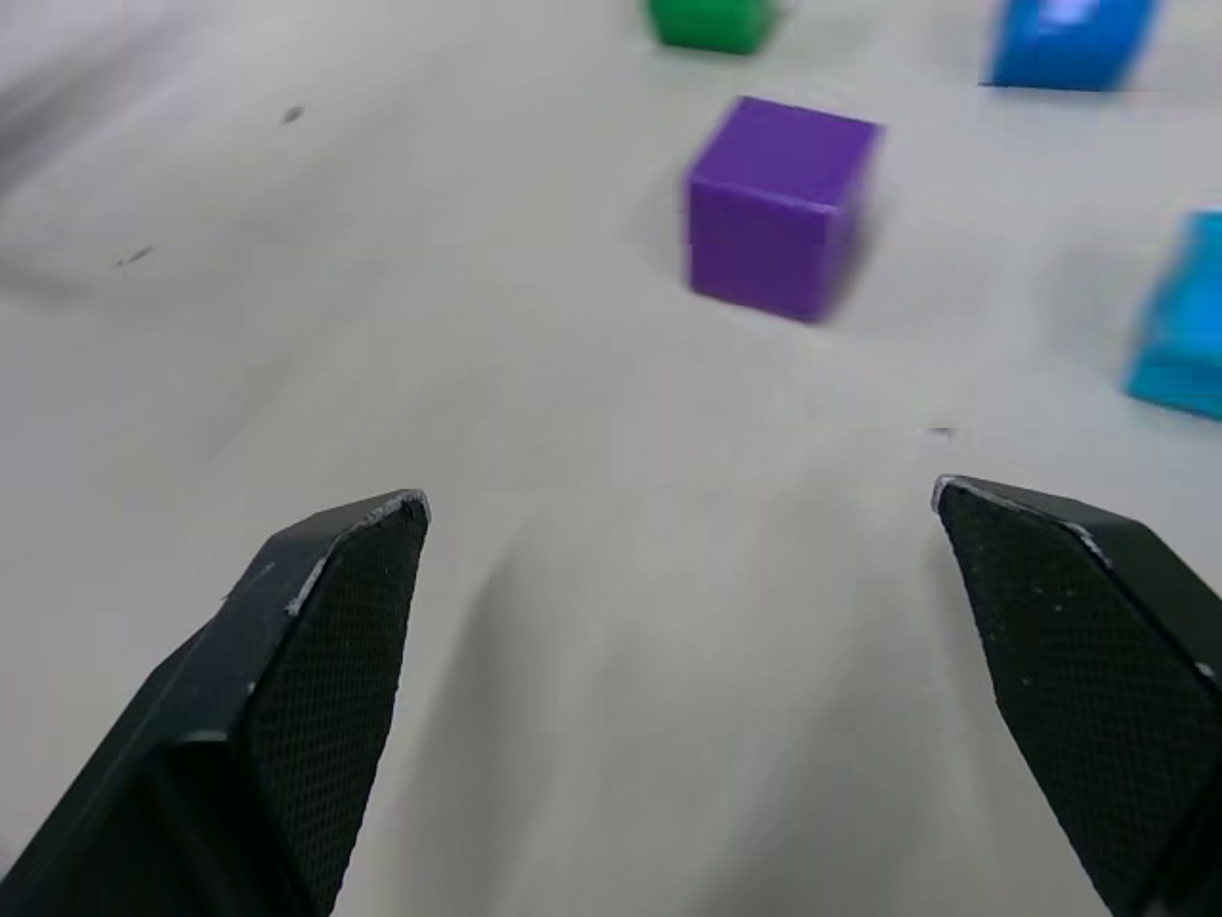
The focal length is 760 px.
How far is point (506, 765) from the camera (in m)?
0.11
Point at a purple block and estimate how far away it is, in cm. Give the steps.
Pixel: (778, 180)
Edge pixels: (750, 304), (795, 107)
Size in pixels = √((795 − 750)² + (304 − 107)²) = 202 px
Actual size ≈ 3.9 cm
Distance from the camera = focal length × actual size ÷ size in pixels = 760 × 3.9 ÷ 202 = 14.7 cm
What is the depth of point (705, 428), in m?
0.14
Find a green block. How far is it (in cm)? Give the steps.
Pixel: (732, 27)
Edge pixels: (655, 26), (770, 26)
Size in pixels = 770 − 655 = 115 px
Actual size ≈ 3.2 cm
Distance from the camera = focal length × actual size ÷ size in pixels = 760 × 3.2 ÷ 115 = 21.1 cm
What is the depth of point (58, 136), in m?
0.23
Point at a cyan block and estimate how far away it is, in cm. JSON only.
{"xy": [1079, 46], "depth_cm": 17.5}
